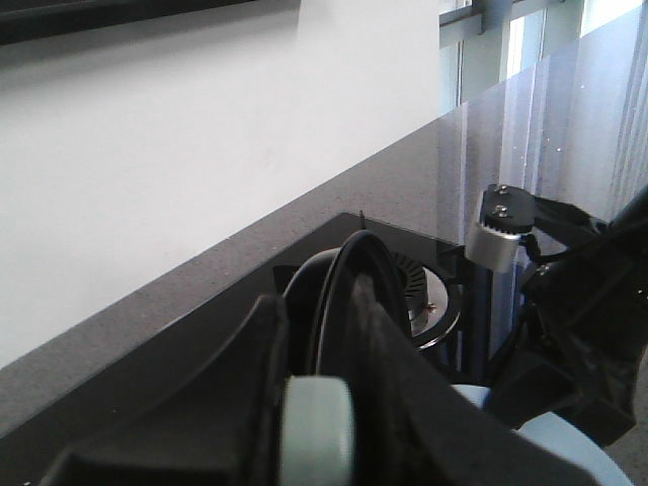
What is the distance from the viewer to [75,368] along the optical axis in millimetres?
519

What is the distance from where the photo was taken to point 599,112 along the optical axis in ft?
3.467

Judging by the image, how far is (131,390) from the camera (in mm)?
484

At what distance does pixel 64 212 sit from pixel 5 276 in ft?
0.277

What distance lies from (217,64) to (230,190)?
17.1 cm

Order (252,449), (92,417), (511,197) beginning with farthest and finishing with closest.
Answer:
(92,417) > (511,197) > (252,449)

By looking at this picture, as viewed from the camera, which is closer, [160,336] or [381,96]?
[160,336]

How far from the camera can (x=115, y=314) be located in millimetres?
596

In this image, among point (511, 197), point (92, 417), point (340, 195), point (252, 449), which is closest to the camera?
point (252, 449)

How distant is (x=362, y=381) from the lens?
97 millimetres

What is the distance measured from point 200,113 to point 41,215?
0.218m

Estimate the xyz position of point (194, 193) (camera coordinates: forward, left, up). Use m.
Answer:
(0.655, 0.171, 0.035)

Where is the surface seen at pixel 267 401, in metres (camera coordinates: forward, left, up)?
(0.082, 0.009, -0.030)

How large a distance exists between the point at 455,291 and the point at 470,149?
47.4cm

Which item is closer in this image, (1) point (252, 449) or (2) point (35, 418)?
(1) point (252, 449)

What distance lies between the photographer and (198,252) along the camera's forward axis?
0.692 meters

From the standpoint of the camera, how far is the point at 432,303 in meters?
0.530

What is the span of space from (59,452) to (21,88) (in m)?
0.329

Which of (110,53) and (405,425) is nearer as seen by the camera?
(405,425)

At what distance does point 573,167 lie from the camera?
0.833 m

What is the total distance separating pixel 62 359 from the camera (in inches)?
20.94

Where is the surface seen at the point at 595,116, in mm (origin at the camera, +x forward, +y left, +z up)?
(1034, -559, 214)

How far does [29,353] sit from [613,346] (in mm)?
558
